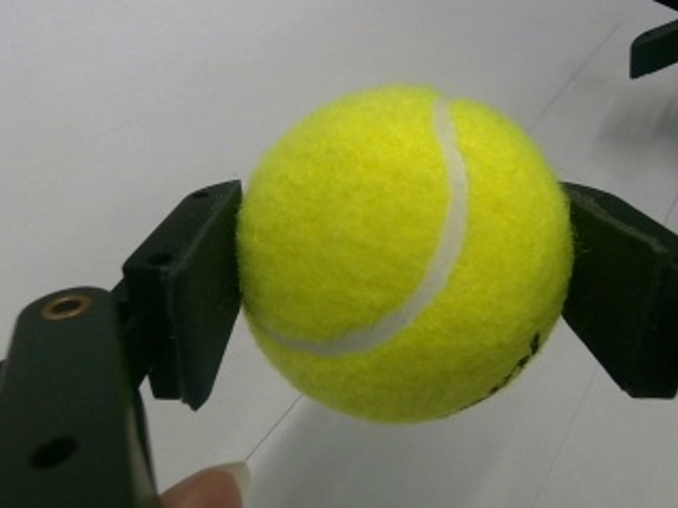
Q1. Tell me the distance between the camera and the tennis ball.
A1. 3.1 inches

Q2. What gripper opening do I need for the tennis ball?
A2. 2.6 inches

